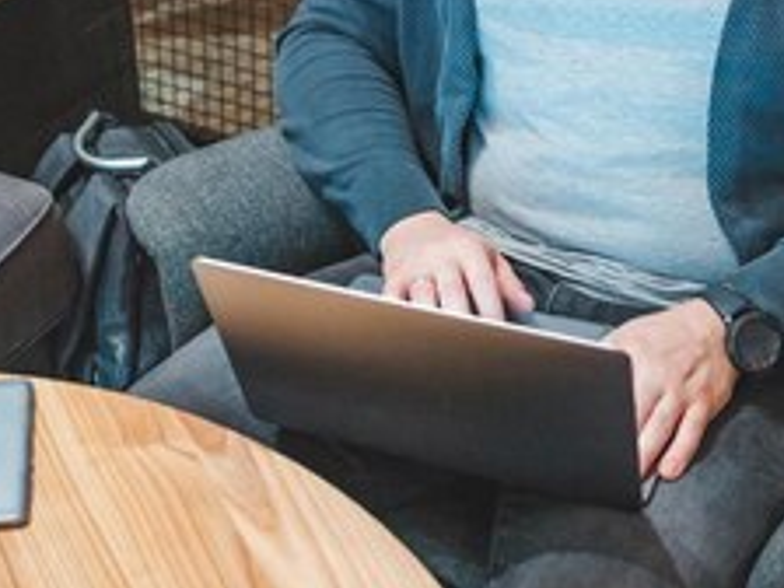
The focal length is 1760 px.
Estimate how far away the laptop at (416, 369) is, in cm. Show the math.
Opposite edges: (222, 346), (637, 428)
Physical span ≈ 29.0 cm
Span in the image = √((637 − 222)² + (428 − 346)²) = 423 px
Distance from the camera = focal length × physical span ÷ span in the image = 1760 × 29.0 ÷ 423 = 120.7 cm
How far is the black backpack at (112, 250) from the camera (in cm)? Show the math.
Opposite edges: (117, 118), (89, 384)
Physical span ≈ 30.2 cm
Span in the image = √((117 − 89)² + (384 − 118)²) = 267 px
Distance from the camera = focal length × physical span ÷ span in the image = 1760 × 30.2 ÷ 267 = 199.1 cm
